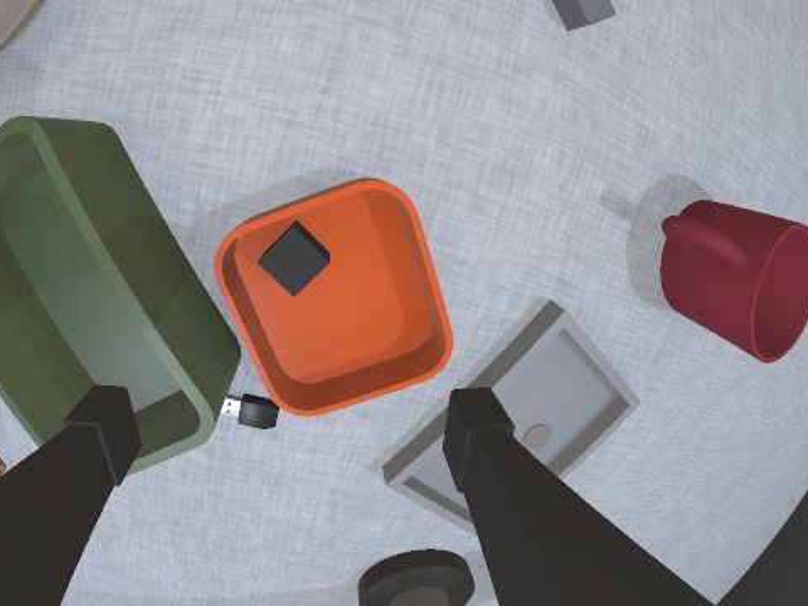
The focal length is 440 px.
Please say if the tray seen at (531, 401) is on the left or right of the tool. right
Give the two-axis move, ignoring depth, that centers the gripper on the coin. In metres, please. right: 0.136 m, down: 0.102 m
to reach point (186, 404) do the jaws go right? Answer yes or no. no
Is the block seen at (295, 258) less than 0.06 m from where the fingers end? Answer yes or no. no
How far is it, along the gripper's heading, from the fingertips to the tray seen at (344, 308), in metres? 0.120 m
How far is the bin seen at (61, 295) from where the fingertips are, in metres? 0.182 m
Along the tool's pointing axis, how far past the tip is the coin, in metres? 0.118 m
